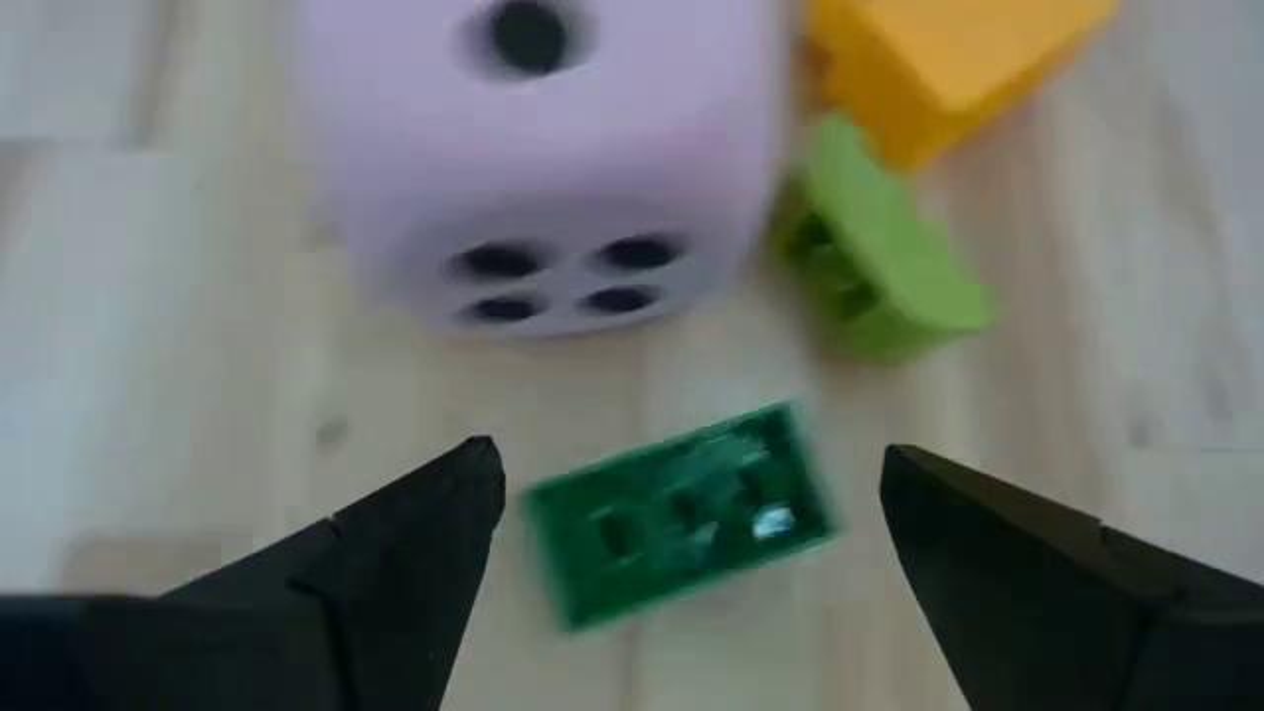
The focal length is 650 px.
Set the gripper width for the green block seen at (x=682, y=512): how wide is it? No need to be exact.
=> That'd be about 3 cm.
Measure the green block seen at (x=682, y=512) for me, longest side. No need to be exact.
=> I make the green block seen at (x=682, y=512) about 6 cm.
